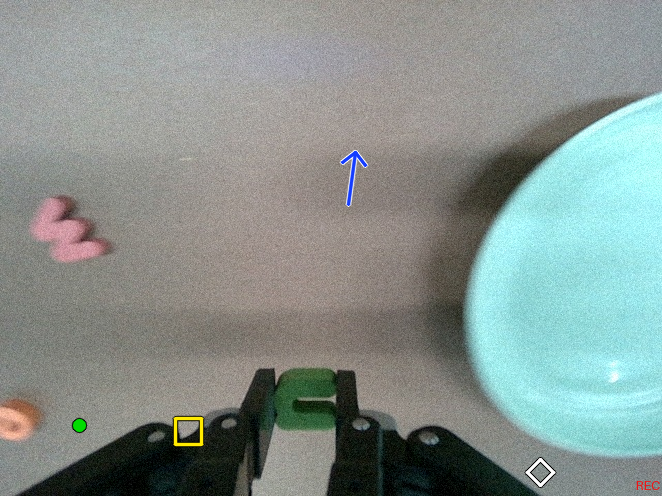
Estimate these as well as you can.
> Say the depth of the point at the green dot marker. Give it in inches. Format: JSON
{"estimate_in": 10.0}
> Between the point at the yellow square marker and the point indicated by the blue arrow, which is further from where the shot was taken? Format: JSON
{"estimate": "point at the yellow square marker"}
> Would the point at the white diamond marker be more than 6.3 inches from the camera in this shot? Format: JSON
{"estimate": true}
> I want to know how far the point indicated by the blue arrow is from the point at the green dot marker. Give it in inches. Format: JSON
{"estimate_in": 9.6}
